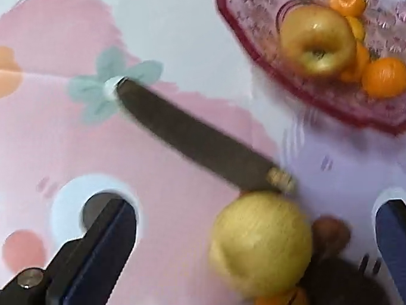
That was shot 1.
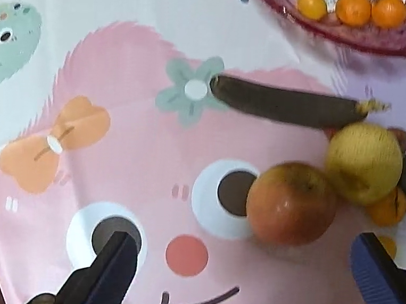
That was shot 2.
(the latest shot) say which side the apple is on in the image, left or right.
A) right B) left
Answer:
A
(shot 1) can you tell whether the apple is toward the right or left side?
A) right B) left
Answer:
A
